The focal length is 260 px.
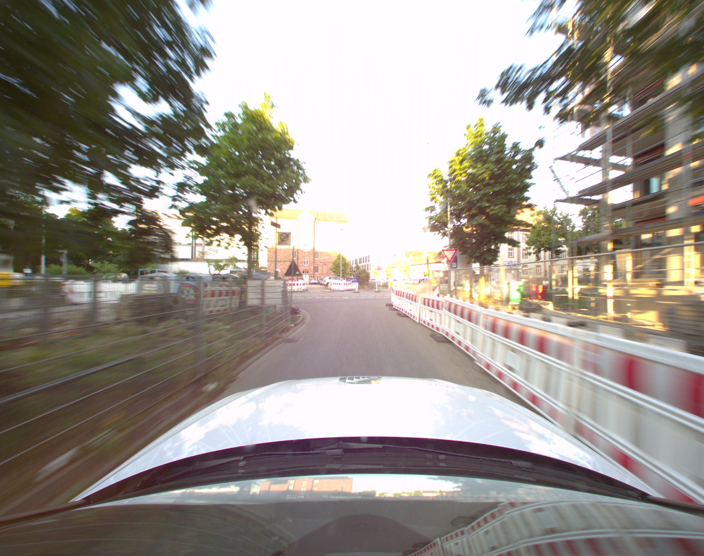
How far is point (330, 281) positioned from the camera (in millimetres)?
39426

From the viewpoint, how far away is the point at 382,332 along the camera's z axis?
25.6ft

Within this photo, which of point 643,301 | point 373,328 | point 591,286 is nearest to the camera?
point 373,328

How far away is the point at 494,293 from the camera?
67.8 ft

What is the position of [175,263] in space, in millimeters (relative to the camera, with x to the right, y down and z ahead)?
(-3571, -247, 5183)

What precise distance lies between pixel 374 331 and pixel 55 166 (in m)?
7.09

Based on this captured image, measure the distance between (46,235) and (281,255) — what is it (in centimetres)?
7030

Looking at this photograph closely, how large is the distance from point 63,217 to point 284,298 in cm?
671

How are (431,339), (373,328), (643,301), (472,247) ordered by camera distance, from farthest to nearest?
(472,247) > (643,301) > (373,328) > (431,339)

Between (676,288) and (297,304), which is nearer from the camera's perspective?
(676,288)

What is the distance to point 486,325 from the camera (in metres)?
4.49

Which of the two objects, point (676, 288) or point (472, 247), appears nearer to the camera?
point (676, 288)

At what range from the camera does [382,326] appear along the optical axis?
897 centimetres

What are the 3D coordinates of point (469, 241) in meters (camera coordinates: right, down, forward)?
(5.61, -1.74, 13.17)

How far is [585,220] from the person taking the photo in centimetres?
1309

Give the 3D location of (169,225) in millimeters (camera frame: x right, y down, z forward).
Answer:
(-3500, -947, 4924)

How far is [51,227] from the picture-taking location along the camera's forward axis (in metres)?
1.87

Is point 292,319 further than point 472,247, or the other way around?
point 472,247

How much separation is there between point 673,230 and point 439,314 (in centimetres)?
901

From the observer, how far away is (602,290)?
11582mm

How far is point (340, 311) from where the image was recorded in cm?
1289

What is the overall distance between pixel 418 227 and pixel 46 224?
15.7m

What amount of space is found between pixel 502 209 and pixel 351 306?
8662 millimetres
